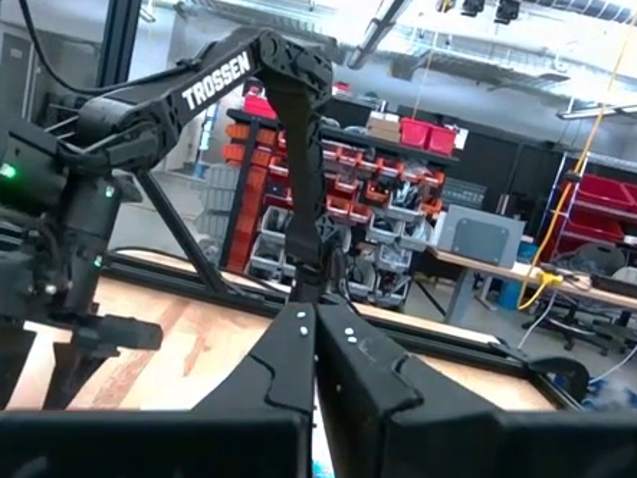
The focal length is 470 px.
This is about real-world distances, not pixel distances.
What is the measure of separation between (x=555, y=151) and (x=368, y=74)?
1.86 m

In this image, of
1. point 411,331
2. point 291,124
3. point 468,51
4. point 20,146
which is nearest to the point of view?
point 20,146

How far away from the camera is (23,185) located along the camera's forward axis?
0.31 metres

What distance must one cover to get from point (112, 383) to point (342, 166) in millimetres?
1855

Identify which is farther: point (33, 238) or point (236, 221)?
point (236, 221)

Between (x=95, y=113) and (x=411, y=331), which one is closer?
(x=95, y=113)

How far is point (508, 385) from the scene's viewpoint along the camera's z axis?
2.338ft

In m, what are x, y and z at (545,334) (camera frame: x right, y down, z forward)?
(1.717, 0.730, 3.761)

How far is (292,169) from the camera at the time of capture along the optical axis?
2.096 feet

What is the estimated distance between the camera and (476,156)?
13.485 ft

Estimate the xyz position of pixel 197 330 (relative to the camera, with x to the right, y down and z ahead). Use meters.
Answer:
(-0.162, 0.121, 0.606)

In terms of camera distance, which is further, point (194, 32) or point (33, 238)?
point (194, 32)

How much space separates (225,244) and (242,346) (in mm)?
1882

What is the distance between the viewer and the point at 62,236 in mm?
337

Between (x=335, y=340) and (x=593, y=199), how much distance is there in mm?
4371

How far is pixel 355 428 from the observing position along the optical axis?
73mm

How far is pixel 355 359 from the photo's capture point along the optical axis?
75 mm

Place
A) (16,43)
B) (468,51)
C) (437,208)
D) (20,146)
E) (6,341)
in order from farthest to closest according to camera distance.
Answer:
1. (468,51)
2. (16,43)
3. (437,208)
4. (6,341)
5. (20,146)

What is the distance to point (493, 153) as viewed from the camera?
411.2 cm

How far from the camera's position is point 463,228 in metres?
2.29

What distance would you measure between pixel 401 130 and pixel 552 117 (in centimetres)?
319.6

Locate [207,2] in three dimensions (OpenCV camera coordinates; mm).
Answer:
(-1107, -2353, 4483)

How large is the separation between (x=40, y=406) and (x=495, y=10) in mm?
4508
